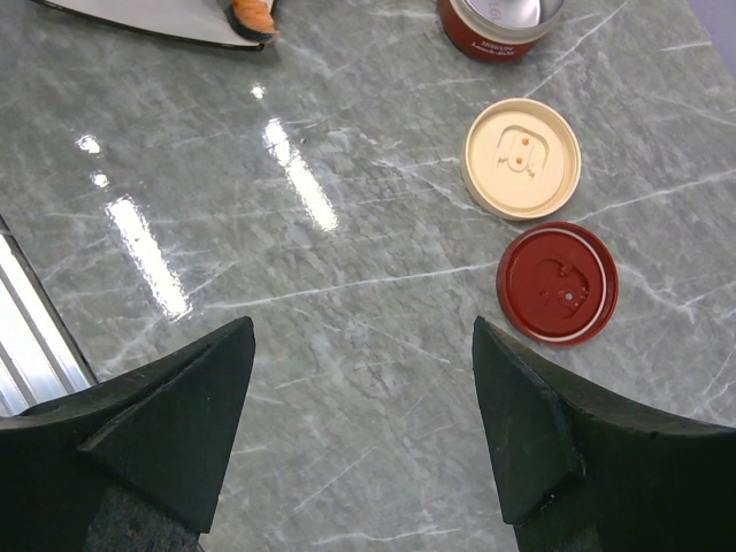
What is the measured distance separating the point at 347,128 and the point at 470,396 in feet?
0.907

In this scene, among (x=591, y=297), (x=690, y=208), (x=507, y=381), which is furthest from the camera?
(x=690, y=208)

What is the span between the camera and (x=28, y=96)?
0.390 meters

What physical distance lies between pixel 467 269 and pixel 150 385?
1.207ft

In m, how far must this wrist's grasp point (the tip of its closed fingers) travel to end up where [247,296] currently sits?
0.274

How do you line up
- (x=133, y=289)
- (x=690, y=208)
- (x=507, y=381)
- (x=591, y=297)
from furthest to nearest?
1. (x=690, y=208)
2. (x=591, y=297)
3. (x=133, y=289)
4. (x=507, y=381)

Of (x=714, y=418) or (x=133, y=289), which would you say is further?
(x=714, y=418)

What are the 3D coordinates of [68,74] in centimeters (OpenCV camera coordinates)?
(-27.3, -17.6, 39.6)

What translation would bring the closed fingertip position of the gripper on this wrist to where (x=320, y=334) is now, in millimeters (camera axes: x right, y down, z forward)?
(-45, 36, 258)

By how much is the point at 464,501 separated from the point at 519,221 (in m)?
0.269

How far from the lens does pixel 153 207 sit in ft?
1.299

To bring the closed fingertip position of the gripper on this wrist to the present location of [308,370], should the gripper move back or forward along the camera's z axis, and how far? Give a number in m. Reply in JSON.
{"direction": "forward", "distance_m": 0.254}

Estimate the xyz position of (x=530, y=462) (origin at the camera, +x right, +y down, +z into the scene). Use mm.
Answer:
(31, 38, 91)

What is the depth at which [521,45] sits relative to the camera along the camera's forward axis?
419 millimetres

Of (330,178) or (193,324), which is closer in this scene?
(193,324)

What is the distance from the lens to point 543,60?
0.462 meters

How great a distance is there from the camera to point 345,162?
0.423 metres

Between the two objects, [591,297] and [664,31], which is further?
[664,31]

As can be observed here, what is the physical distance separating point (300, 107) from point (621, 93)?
0.334m

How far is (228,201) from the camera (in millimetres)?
405

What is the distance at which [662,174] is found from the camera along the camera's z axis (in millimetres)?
470

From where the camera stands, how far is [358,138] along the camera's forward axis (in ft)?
1.401

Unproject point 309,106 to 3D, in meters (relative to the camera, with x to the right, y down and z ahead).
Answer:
(-0.062, -0.157, 0.423)

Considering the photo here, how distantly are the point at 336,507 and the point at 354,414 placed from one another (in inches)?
3.23

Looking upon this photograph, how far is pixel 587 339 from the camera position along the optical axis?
429mm

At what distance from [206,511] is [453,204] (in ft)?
1.203

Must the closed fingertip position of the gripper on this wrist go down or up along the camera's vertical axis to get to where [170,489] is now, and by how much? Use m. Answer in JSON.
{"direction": "down", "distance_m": 0.025}
